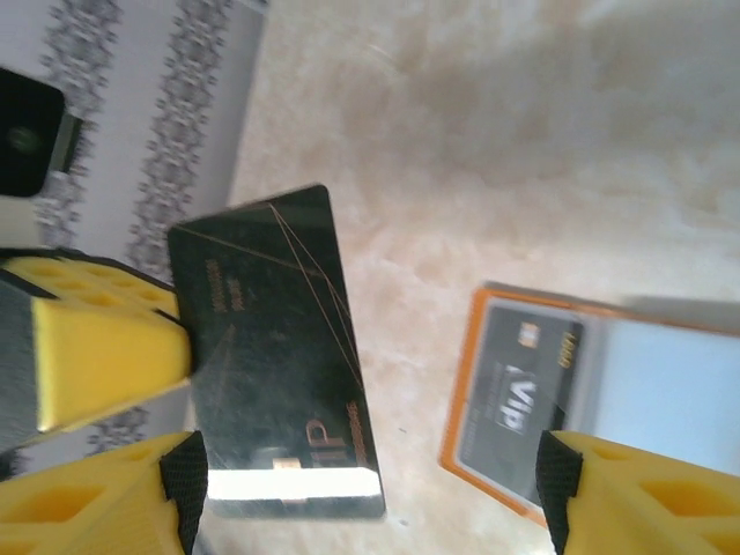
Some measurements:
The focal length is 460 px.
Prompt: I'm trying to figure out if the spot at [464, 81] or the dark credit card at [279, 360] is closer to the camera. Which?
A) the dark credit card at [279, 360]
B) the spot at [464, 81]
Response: A

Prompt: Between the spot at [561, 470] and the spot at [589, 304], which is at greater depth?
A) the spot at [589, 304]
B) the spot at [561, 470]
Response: A

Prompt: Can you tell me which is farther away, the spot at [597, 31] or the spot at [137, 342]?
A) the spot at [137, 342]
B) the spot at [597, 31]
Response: B

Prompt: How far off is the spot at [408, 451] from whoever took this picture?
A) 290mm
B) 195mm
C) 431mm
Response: A

